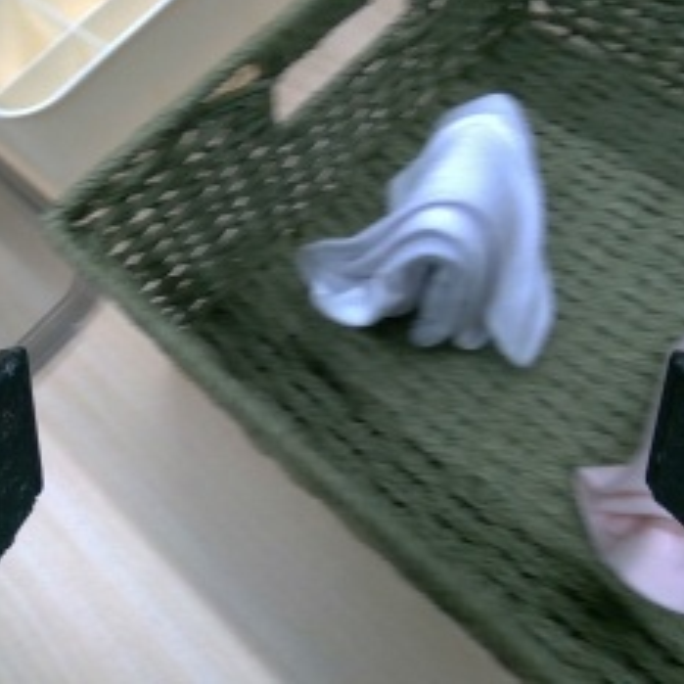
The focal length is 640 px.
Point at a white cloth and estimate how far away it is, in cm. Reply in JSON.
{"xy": [444, 262], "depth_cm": 22.0}
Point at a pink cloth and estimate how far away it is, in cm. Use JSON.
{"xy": [653, 553], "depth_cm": 20.5}
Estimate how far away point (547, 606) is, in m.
0.230
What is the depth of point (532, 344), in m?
0.256
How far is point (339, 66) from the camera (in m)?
0.346
